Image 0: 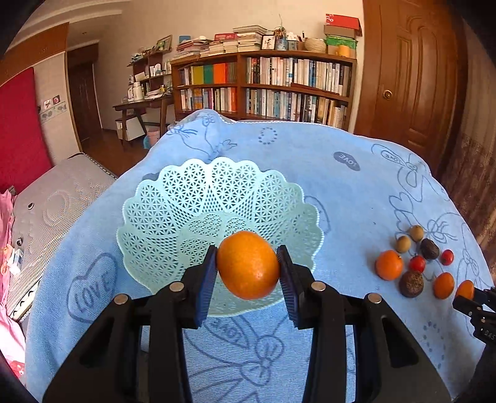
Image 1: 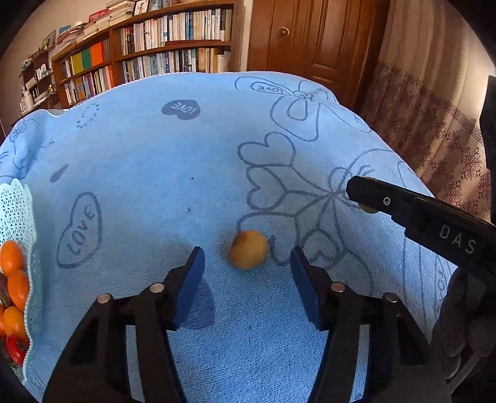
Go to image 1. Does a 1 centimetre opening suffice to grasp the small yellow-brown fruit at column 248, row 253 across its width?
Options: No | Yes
No
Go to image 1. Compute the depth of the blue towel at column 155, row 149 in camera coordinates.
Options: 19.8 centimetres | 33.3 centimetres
19.8 centimetres
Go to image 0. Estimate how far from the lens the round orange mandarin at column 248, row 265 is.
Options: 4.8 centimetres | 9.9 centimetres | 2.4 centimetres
9.9 centimetres
